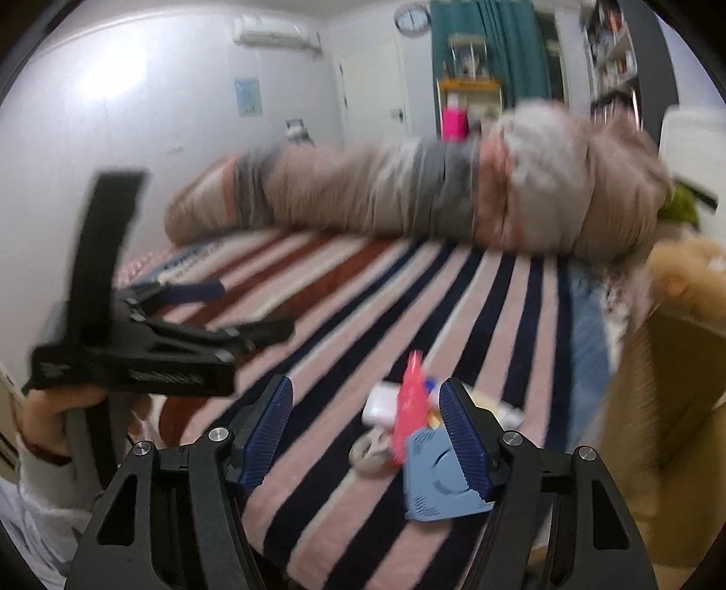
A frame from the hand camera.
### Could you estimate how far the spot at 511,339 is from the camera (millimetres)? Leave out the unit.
355

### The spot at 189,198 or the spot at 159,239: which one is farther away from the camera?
spot at 159,239

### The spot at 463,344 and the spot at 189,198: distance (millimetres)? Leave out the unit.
912

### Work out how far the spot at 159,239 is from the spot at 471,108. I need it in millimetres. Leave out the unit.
3061

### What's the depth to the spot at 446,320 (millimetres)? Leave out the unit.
407

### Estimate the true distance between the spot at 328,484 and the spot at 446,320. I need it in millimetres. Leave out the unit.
284

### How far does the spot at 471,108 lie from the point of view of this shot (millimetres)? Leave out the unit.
2060

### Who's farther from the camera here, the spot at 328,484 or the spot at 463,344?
spot at 463,344

